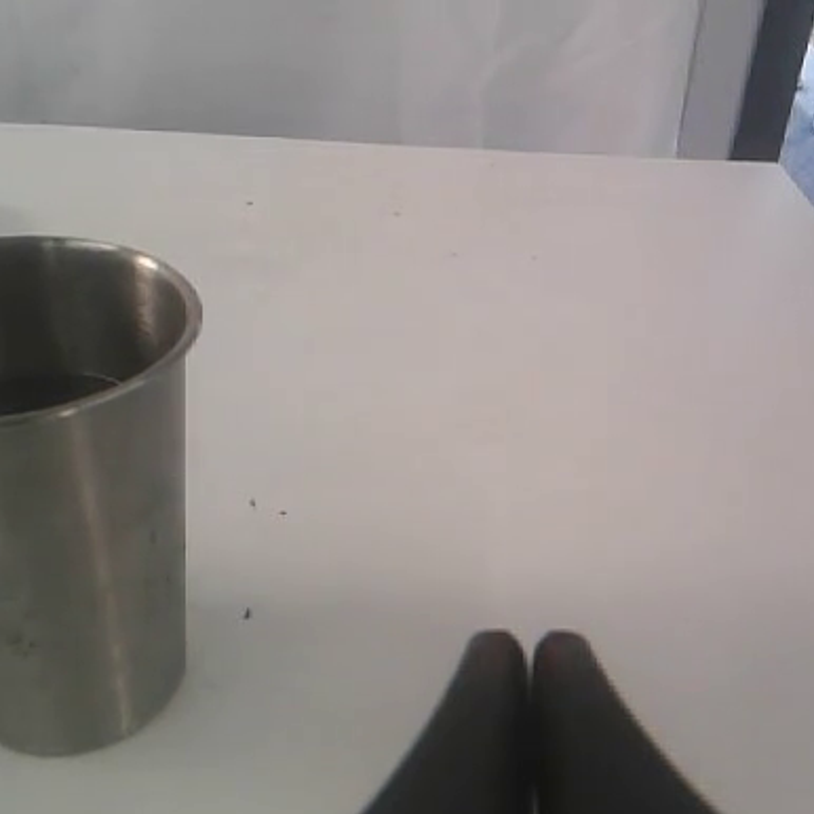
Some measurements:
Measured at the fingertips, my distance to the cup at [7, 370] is 0.236 metres.
